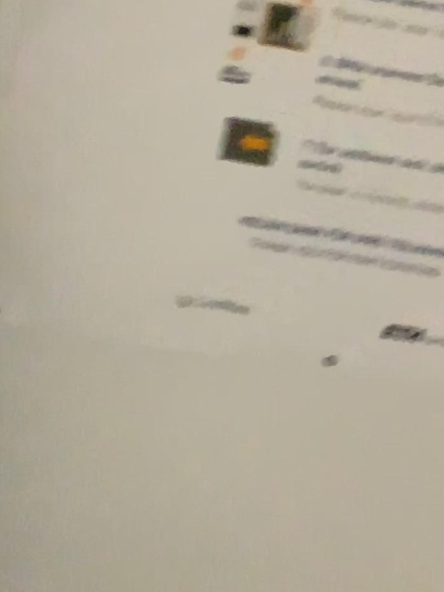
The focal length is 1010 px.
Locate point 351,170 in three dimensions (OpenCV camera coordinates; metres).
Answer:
(0.15, -0.15, 1.18)

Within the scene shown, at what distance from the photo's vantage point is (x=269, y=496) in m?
1.34

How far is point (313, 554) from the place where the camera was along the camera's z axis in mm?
1381

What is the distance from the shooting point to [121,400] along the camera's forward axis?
1279 mm

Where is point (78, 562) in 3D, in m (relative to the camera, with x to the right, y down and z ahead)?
(-0.19, 0.35, 1.36)

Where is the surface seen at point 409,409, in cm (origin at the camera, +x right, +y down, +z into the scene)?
(24, 14, 131)

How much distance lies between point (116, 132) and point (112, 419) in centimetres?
37

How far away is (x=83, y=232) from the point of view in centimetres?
119

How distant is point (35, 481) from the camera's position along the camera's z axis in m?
1.31

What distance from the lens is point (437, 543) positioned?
1.39 meters

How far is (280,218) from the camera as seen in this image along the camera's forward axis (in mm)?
1196

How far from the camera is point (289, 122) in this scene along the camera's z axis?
45.4 inches

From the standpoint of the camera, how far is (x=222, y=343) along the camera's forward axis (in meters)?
1.25
